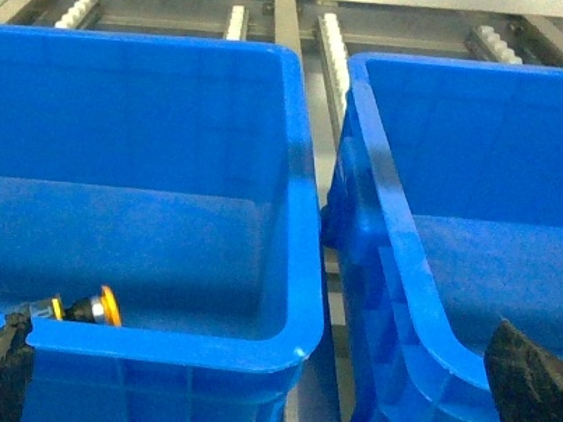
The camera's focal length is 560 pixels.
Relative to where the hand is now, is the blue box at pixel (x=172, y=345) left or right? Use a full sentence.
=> The lateral correction needed for the blue box at pixel (x=172, y=345) is to the left.
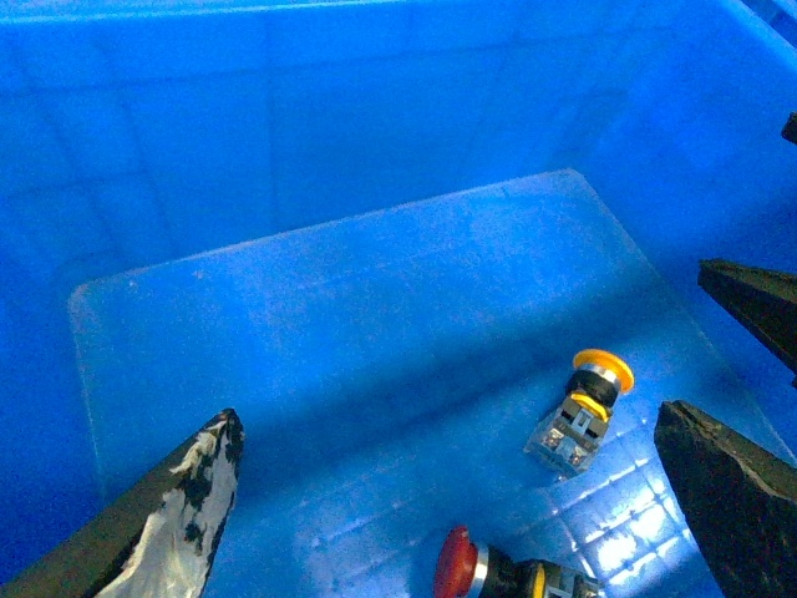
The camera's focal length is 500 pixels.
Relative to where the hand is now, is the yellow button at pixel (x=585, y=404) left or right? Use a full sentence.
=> The lateral correction needed for the yellow button at pixel (x=585, y=404) is to the right.
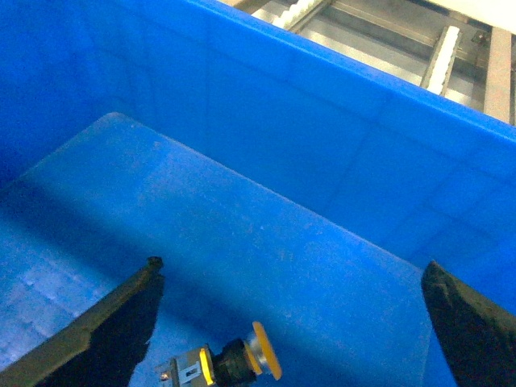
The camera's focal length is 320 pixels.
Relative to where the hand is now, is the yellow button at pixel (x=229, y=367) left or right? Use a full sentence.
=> The lateral correction needed for the yellow button at pixel (x=229, y=367) is to the left.
